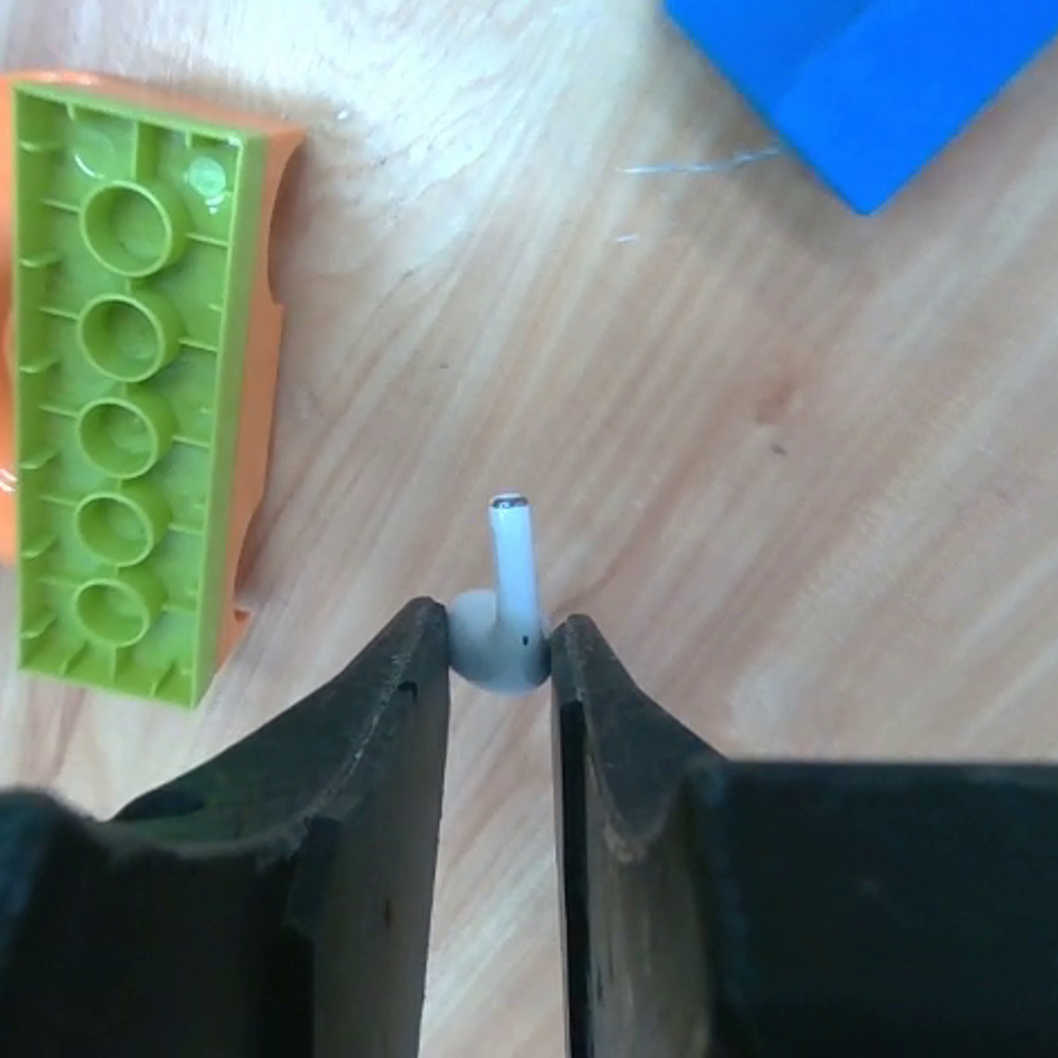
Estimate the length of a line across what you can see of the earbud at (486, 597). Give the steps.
Actual size ≈ 1.3 cm
Endpoints: (453, 601), (537, 591)
Apparent size = √((537 − 453)² + (601 − 591)²) = 85 px
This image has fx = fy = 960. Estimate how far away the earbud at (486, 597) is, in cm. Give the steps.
Depth = focal length × actual size / apparent size = 960 × 1.3 / 85 = 14.7 cm
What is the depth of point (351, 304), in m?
0.169
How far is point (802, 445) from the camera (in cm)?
17.5
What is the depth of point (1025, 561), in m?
0.181
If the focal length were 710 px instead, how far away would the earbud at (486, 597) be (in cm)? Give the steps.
Depth = focal length × actual size / apparent size = 710 × 1.3 / 85 = 10.9 cm
